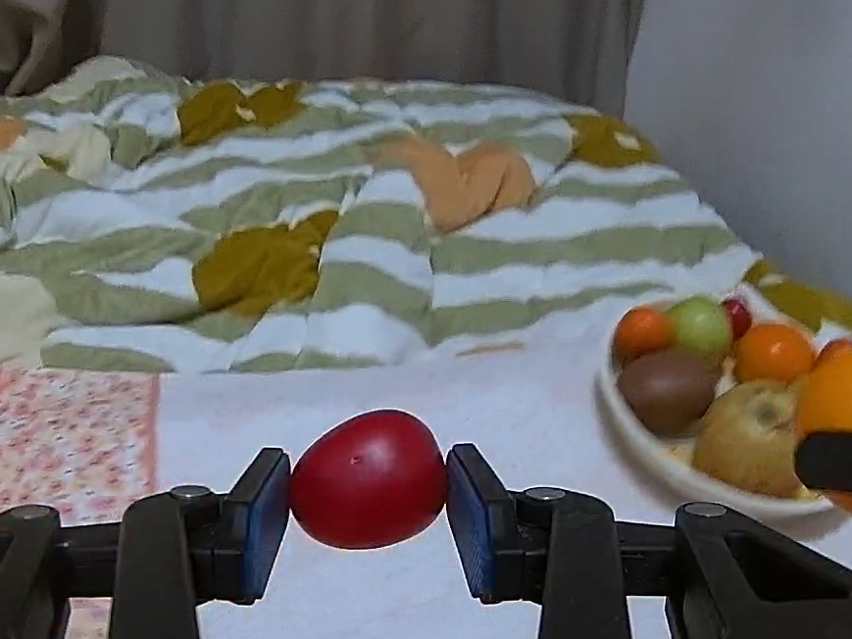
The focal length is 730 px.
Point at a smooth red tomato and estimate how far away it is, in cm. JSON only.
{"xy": [367, 484], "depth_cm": 14.1}
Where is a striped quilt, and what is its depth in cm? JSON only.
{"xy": [116, 220], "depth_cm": 87.8}
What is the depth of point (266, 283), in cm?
81.0
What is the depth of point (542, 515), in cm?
10.9
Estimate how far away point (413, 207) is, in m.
0.914
